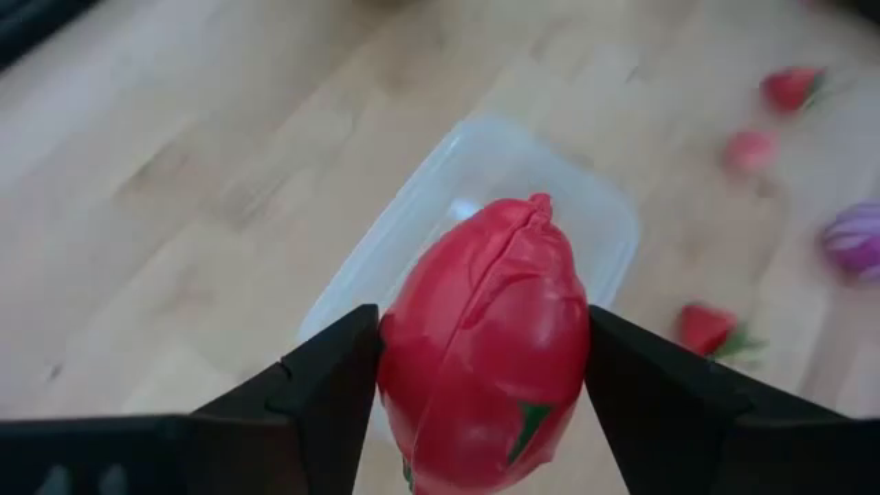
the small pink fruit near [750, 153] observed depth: 330 millimetres
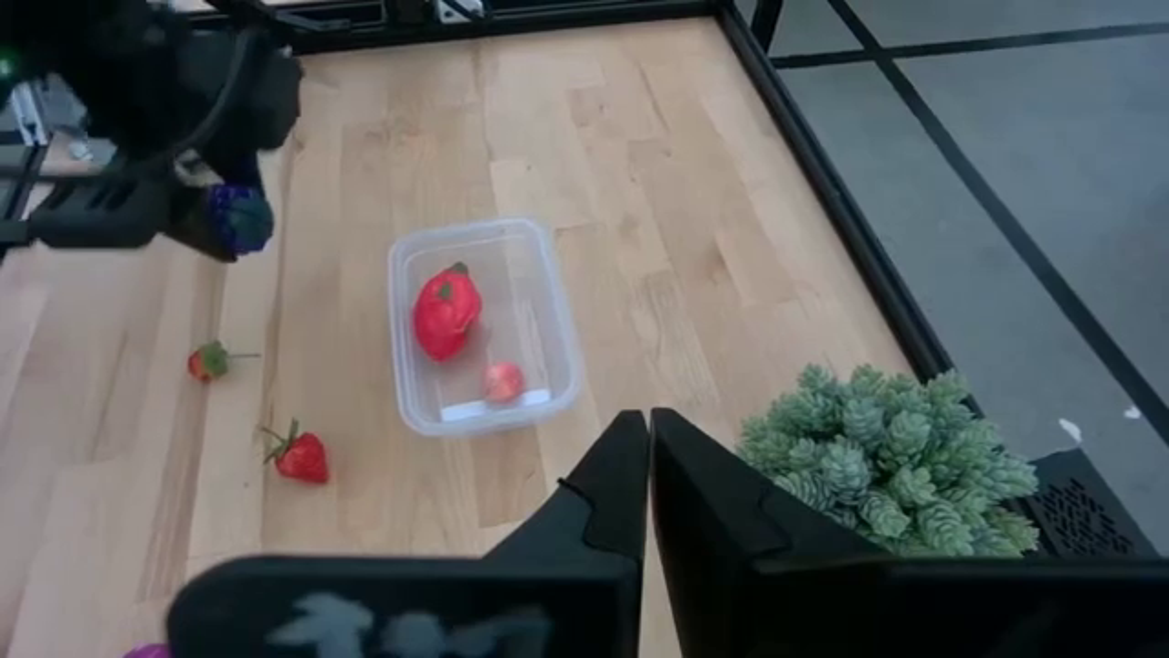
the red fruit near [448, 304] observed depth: 431 millimetres
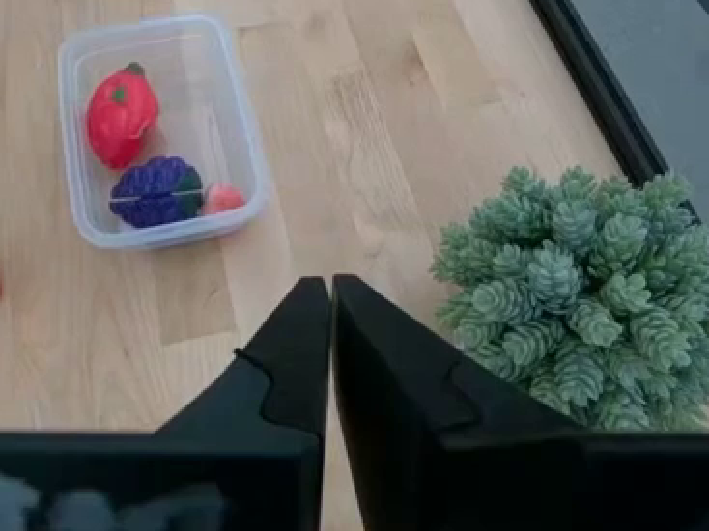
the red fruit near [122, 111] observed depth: 422 millimetres
